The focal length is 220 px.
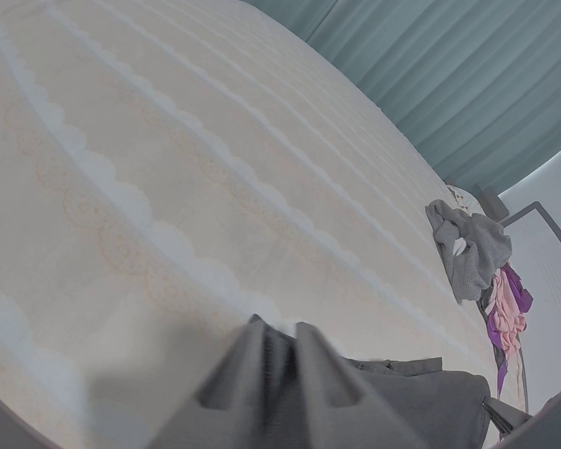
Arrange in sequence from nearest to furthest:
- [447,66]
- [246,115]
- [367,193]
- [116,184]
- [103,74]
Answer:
[116,184], [103,74], [246,115], [367,193], [447,66]

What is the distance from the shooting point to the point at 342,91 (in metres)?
0.571

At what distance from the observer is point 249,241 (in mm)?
127

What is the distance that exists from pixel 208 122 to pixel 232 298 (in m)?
0.134

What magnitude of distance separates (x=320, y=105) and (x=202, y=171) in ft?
0.967

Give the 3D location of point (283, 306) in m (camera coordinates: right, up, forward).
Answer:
(0.001, -0.046, 0.118)

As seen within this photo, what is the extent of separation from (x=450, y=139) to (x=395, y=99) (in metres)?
0.456

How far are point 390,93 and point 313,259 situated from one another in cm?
144.4

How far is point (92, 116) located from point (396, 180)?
0.437 m

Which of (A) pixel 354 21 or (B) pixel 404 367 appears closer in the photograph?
(B) pixel 404 367

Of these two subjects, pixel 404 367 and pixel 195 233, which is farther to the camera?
pixel 404 367

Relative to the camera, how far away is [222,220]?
0.123 meters

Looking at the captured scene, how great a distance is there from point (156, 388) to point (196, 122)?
0.546 feet

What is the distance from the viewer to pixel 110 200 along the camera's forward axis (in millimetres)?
90

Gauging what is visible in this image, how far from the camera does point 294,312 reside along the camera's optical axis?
4.74 inches

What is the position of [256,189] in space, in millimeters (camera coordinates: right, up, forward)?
(-17, 25, 152)

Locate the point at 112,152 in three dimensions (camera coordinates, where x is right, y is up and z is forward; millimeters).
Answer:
(-96, 40, 100)

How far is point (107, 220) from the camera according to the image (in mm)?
86

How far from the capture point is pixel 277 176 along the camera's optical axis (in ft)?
0.563

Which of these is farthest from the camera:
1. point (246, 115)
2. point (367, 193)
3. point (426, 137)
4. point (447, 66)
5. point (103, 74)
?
point (426, 137)

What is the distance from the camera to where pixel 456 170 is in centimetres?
123.9

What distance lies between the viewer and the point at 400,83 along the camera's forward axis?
1065 millimetres

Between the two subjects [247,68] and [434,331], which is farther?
[247,68]
